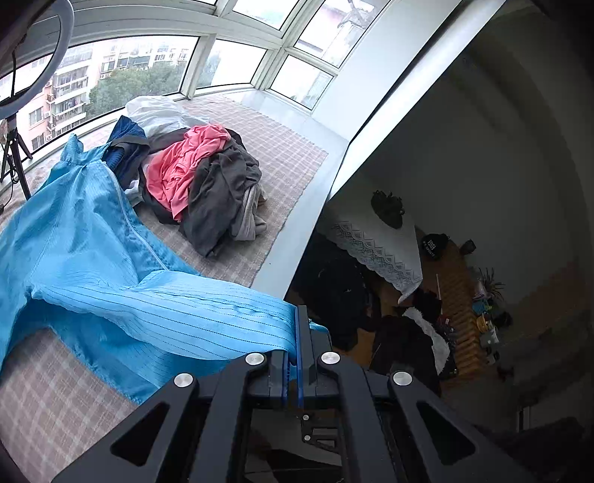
[request] Between the spot at (408, 247) and the spot at (467, 286), which is at greater depth?
[reply] spot at (467, 286)
[request] I'm wondering how far the spot at (408, 247) is from the spot at (174, 211). Give it in centimetres.
[reply] 121.7
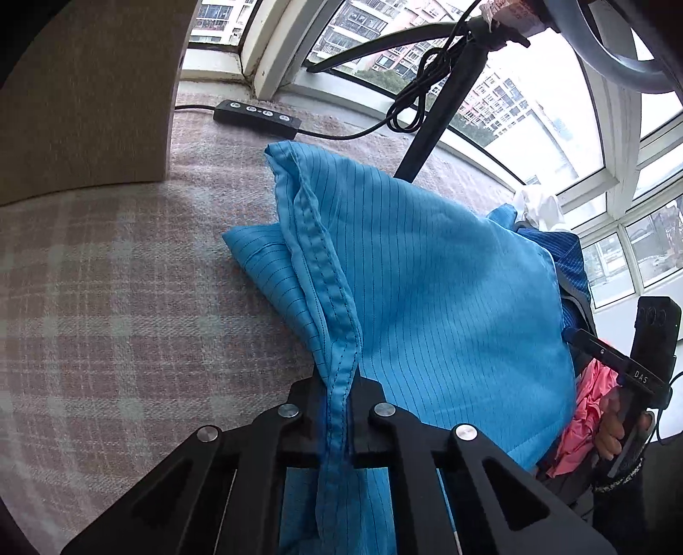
[request] Between the spot at (295, 293) and the spot at (546, 284), which is at greater depth?
[reply] spot at (546, 284)
[request] I'm wondering how far the spot at (546, 284) is from the spot at (161, 240). Give it in centimetres.
[reply] 29.1
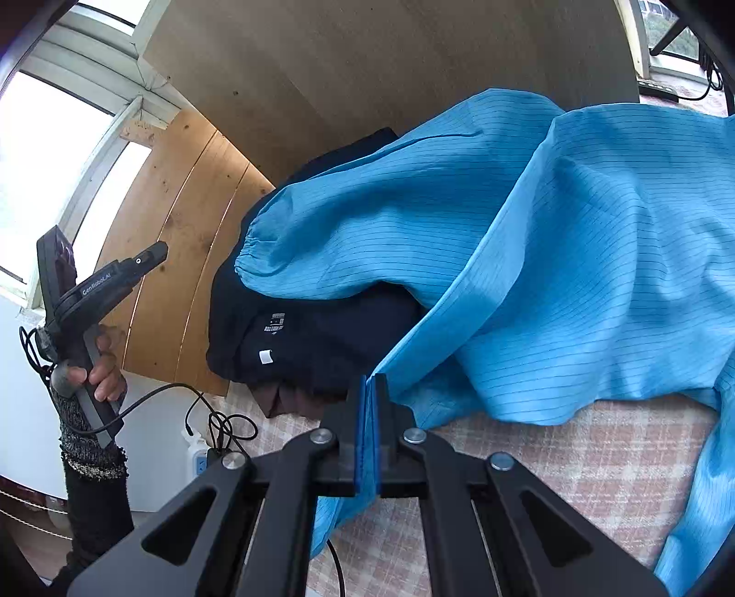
[request] Between the spot at (220, 470) and the spot at (363, 186), which is at greater depth?
[reply] spot at (363, 186)
[request] I'm wondering how far the spot at (545, 463) is from the spot at (152, 251). Give it in centimetres.
[reply] 42.1
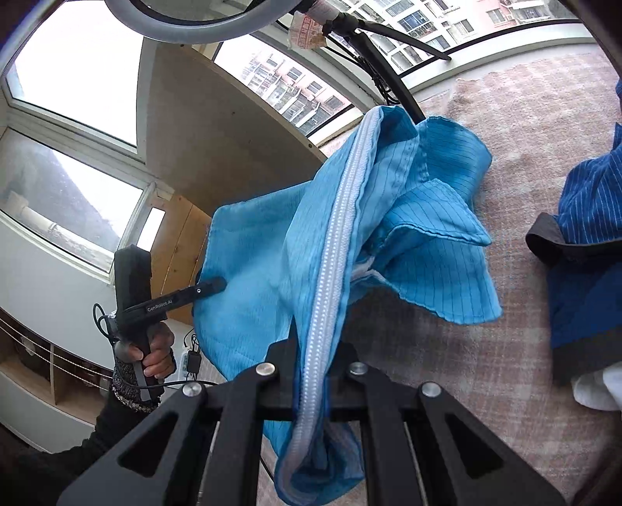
[request] Between the spot at (411, 422) and the spot at (191, 109), which is at greater depth?
[reply] spot at (191, 109)
[request] I'm wondering how far the spot at (334, 355) is from the spot at (141, 415). Give it in centimetres.
[reply] 35.9
